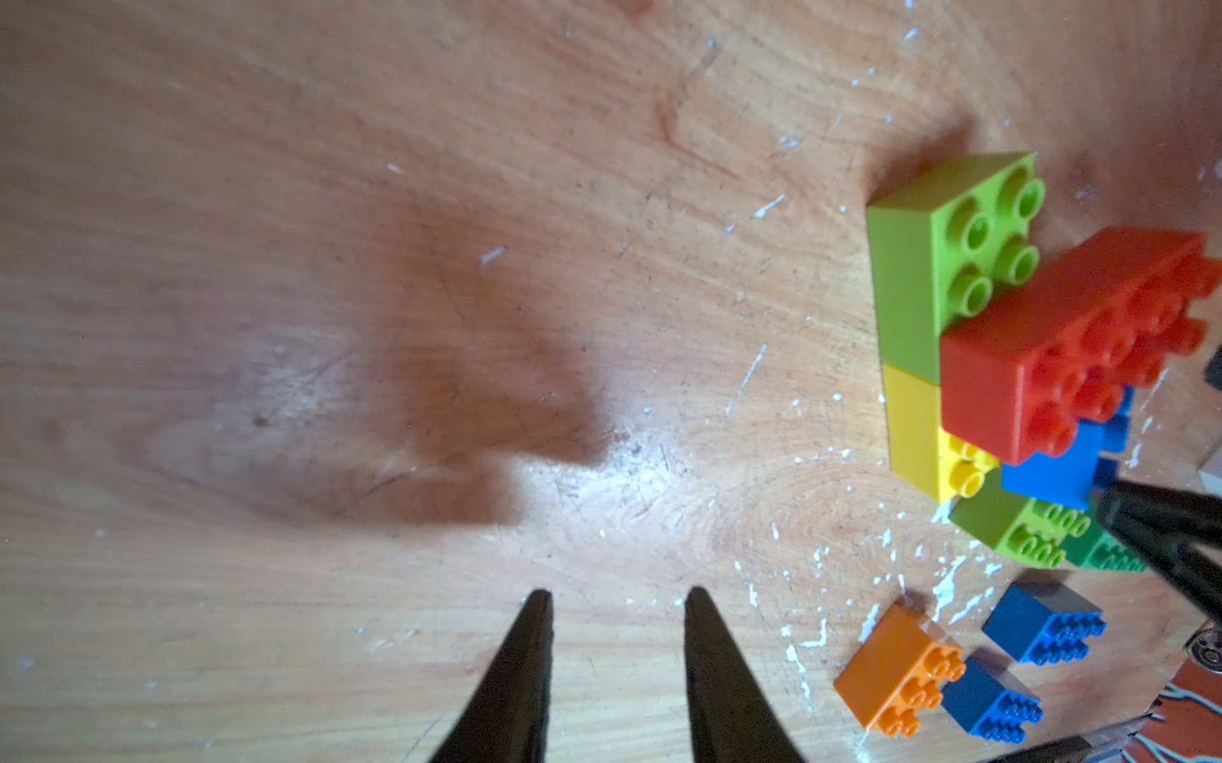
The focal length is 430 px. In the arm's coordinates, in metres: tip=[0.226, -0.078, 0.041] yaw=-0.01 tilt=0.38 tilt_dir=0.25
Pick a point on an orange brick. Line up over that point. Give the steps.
Orange brick: at (888, 685)
Where the gripper would land: (580, 527)
Error right in the image ≈ 0.128 m
Error up in the image ≈ -0.104 m
Image right, in the arm's axes = (cos(yaw), sin(yaw)) = (cos(-0.01), sin(-0.01)) = (1.000, -0.010)
Image up, in the arm's axes = (-sin(yaw), cos(yaw)) = (0.010, 1.000)
Move = error right * image right + error up * image up = 0.128 * (1.000, -0.010) + (-0.104) * (0.010, 1.000) = (0.127, -0.105) m
New position = tip + move = (0.226, -0.078) + (0.127, -0.105) = (0.353, -0.183) m
Distance to move = sqrt(0.127^2 + (-0.105)^2) = 0.165 m
Lined up already (within 0.02 m)? 0.165 >= 0.02, so no
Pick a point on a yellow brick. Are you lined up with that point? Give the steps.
Yellow brick: at (944, 467)
Where the gripper would land: (580, 527)
Error right in the image ≈ 0.115 m
Error up in the image ≈ 0.004 m
Image right, in the arm's axes = (cos(yaw), sin(yaw)) = (cos(-0.01), sin(-0.01)) = (1.000, -0.010)
Image up, in the arm's axes = (-sin(yaw), cos(yaw)) = (0.010, 1.000)
Move = error right * image right + error up * image up = 0.115 * (1.000, -0.010) + 0.004 * (0.010, 1.000) = (0.115, 0.003) m
New position = tip + move = (0.226, -0.078) + (0.115, 0.003) = (0.341, -0.075) m
Distance to move = sqrt(0.115^2 + 0.003^2) = 0.115 m
Lined up (within 0.02 m)? 0.115 >= 0.02, so no
